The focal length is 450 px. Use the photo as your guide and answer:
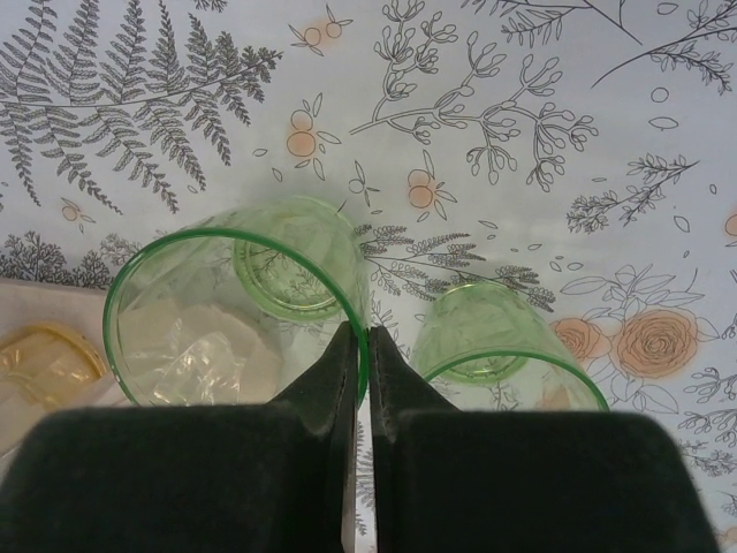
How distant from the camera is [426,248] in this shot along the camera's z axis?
0.700 feet

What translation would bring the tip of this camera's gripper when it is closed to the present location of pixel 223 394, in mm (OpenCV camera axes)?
(-55, 27, 25)

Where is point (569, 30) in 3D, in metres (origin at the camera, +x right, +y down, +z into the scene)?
(0.077, -0.094, 0.174)

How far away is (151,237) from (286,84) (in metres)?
0.102

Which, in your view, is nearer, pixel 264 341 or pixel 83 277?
pixel 264 341

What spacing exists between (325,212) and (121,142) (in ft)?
0.328

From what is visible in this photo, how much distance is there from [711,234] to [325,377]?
19.3 cm

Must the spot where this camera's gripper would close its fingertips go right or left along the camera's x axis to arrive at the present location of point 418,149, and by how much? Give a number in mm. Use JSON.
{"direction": "right", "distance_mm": 22}

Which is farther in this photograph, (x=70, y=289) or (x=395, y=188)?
(x=70, y=289)

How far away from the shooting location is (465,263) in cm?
21.4

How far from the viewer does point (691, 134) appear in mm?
183

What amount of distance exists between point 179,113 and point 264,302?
93 mm

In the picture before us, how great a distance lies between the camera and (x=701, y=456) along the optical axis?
24.2 cm

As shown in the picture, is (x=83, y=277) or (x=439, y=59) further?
(x=83, y=277)

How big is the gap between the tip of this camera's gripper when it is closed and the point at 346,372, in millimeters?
49

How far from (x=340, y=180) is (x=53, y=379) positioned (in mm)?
199

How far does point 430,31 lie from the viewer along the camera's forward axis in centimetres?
17.9

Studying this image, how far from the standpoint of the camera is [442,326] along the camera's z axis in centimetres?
18.9

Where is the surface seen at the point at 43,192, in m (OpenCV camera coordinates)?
(-0.162, -0.040, 0.222)

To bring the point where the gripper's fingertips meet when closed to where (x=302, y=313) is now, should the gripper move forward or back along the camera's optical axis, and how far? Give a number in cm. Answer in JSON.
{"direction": "forward", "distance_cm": 6.5}

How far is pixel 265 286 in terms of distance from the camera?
21.0cm

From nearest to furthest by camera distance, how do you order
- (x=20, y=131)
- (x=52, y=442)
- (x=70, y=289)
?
1. (x=52, y=442)
2. (x=20, y=131)
3. (x=70, y=289)

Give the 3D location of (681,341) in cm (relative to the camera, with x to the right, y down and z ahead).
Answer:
(15.1, 3.3, 21.8)

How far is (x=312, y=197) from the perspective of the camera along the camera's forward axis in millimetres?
209

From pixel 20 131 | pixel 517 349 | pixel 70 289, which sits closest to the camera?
pixel 517 349

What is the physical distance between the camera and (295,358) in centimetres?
22.6

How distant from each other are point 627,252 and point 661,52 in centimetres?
8.2
